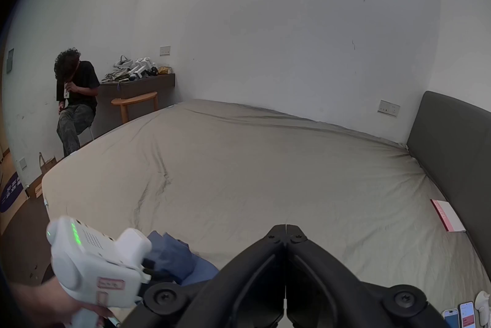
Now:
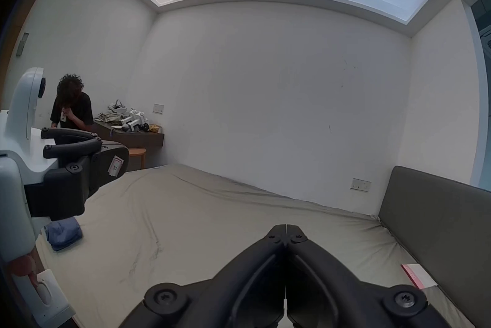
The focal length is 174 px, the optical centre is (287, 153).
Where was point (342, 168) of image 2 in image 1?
[368, 89]
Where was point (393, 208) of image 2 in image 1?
[422, 136]
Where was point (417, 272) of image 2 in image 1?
[447, 211]
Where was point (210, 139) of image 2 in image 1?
[223, 68]
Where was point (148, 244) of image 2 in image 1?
[156, 179]
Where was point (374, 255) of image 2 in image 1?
[402, 184]
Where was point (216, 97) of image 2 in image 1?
[224, 23]
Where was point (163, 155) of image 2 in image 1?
[177, 94]
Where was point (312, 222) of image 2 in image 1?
[336, 145]
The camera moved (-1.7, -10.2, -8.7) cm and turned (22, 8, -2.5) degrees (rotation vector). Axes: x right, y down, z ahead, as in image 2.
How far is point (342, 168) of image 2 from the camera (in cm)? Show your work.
Match in image 1: (368, 89)
Lens distortion: too large to triangulate
Estimated depth ~ 142.7 cm
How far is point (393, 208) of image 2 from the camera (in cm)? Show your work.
Match in image 1: (422, 136)
Lens distortion: too large to triangulate
Estimated depth ~ 117.2 cm
